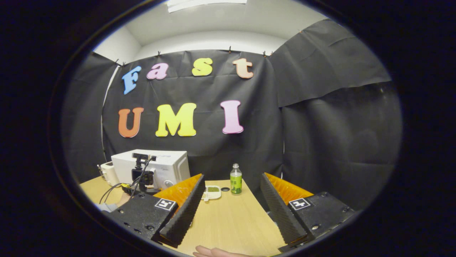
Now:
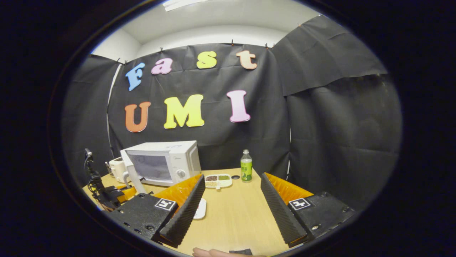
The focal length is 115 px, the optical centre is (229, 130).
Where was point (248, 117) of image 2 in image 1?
[241, 129]
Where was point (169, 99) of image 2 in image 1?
[162, 106]
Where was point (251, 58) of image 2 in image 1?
[248, 67]
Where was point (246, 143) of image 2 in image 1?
[238, 155]
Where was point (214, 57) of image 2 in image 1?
[210, 64]
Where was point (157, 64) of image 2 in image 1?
[153, 69]
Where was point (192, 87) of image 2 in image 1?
[185, 95]
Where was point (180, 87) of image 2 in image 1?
[174, 94]
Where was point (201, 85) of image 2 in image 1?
[194, 93]
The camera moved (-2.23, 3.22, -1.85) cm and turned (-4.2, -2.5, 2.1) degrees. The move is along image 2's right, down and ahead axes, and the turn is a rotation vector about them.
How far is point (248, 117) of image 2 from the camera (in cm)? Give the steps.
Match in image 1: (241, 129)
Lens distortion: small
Corrected for the turn = (241, 129) rotated by (4.2, 2.5, -2.1) degrees = (246, 120)
Disparity in y = 120 - 117 = 3 px, too small to triangulate
Estimated depth: about 87.1 cm
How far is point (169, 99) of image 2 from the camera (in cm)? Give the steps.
Match in image 1: (162, 106)
Lens distortion: too large to triangulate
Estimated depth: about 83.3 cm
